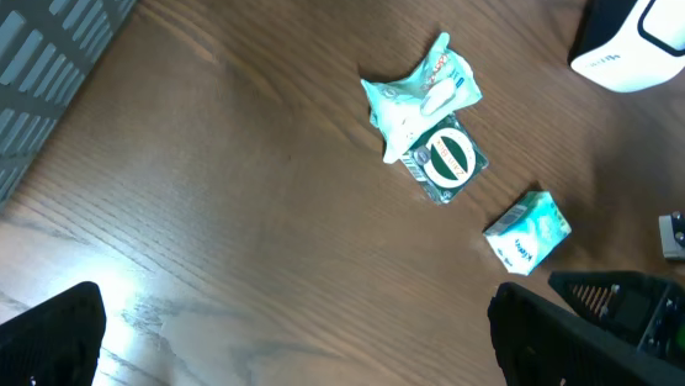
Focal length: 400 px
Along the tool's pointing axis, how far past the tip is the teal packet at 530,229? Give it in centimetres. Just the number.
25.2
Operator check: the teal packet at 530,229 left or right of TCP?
right
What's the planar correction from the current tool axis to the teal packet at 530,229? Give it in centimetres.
23.2 to the right, 15.6 down
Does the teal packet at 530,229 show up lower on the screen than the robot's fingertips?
no
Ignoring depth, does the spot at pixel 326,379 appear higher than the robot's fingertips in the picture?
no
